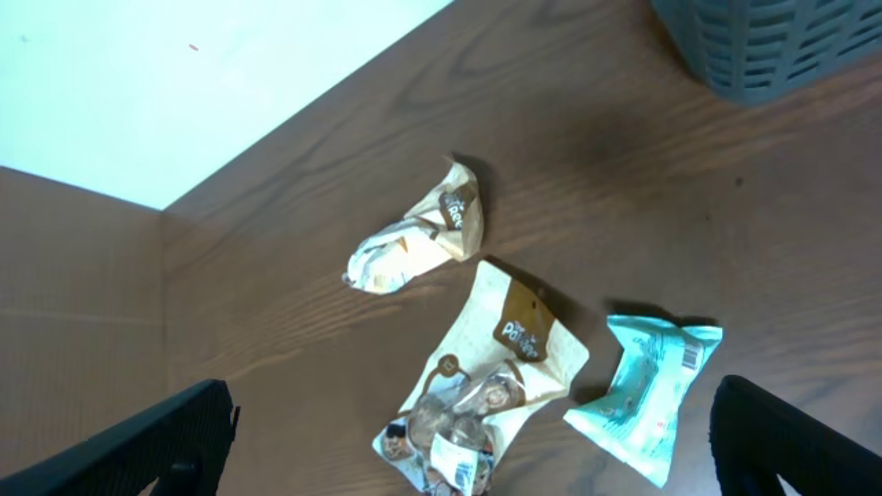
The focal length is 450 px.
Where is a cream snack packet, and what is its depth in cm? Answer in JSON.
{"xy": [506, 360], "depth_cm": 39.9}
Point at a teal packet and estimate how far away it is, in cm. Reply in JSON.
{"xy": [626, 420], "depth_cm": 33.7}
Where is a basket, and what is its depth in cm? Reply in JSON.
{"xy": [761, 46], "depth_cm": 28.5}
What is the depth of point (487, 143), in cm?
50.0
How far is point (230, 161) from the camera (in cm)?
73.4
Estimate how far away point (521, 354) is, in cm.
40.9
